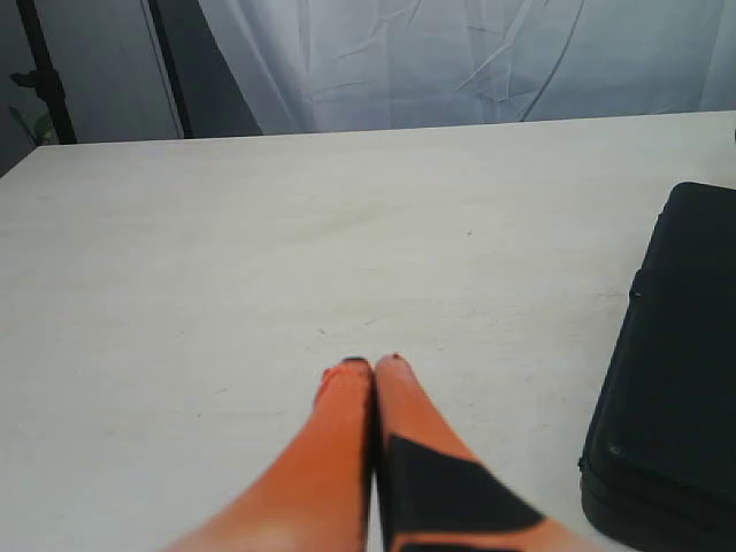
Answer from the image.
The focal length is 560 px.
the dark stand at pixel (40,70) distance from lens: 78.2 cm.
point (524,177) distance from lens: 58.5 cm.
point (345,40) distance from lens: 76.5 cm.
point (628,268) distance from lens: 44.8 cm.
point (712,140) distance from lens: 63.2 cm.
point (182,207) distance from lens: 56.8 cm.
